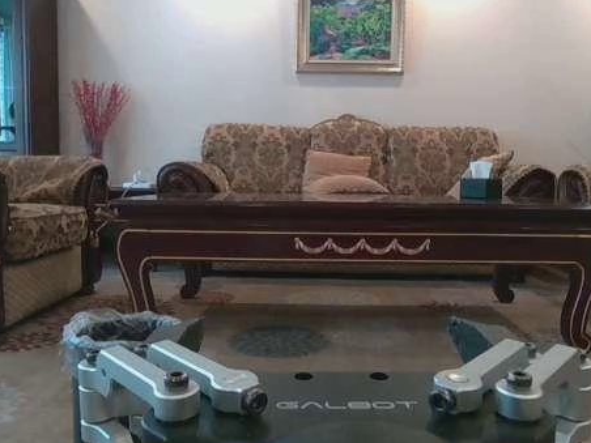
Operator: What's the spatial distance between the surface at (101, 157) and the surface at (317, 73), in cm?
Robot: Roughly 168 centimeters in a straight line.
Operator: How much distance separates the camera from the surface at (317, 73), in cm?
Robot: Estimated at 378 centimeters.
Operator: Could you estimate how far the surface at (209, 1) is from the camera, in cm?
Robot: I'd say 376 centimeters.
